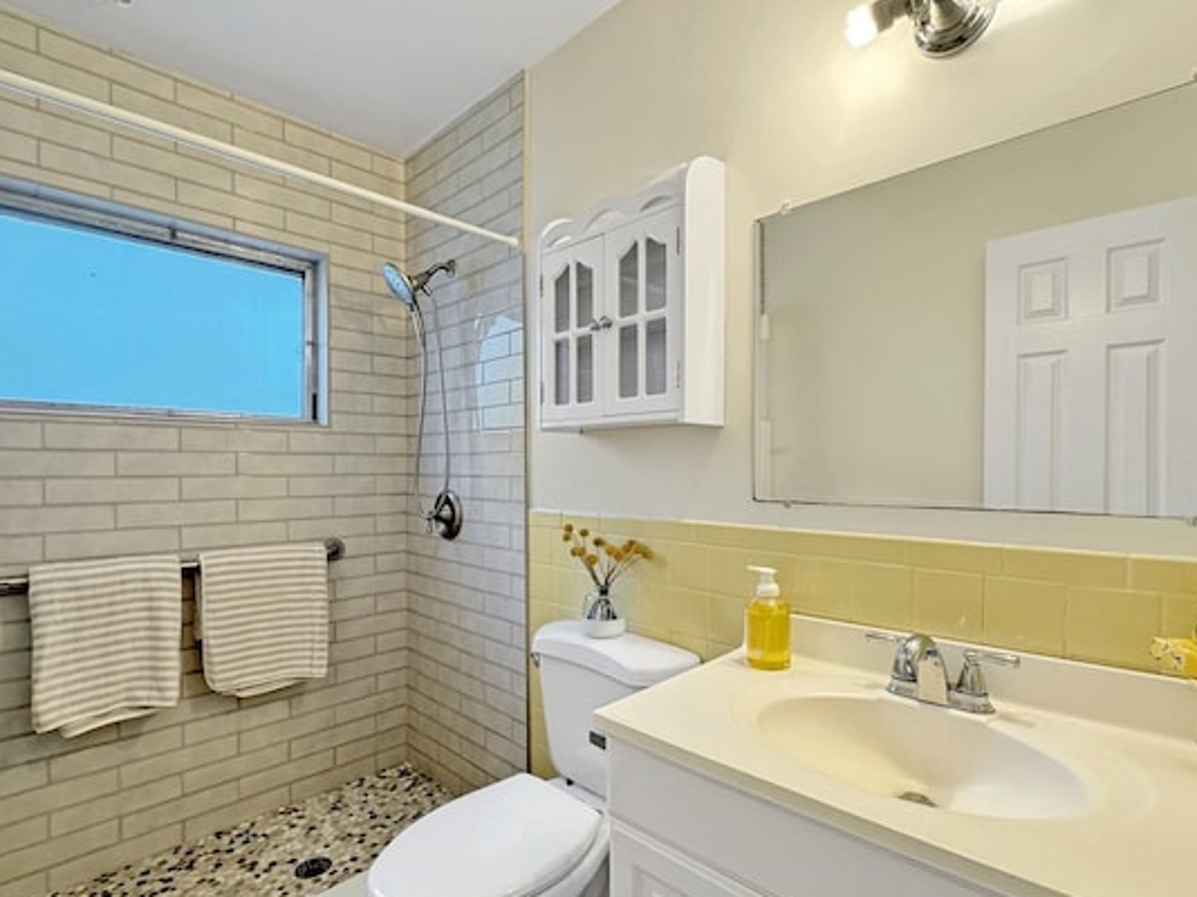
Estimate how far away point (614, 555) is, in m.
1.59
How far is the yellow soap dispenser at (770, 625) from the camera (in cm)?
112.6
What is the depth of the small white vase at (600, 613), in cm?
149.8
